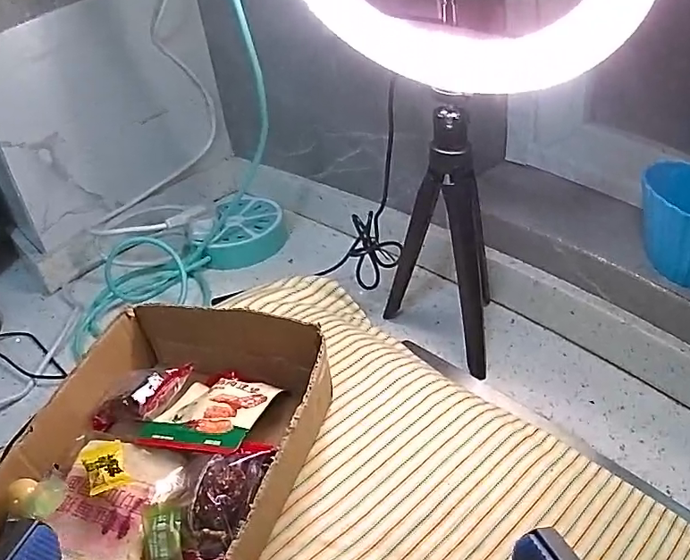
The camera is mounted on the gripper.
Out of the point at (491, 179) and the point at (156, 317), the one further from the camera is the point at (491, 179).
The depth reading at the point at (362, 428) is 37 cm.
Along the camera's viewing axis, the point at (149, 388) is 35 cm out.
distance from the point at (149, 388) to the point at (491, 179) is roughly 38 cm
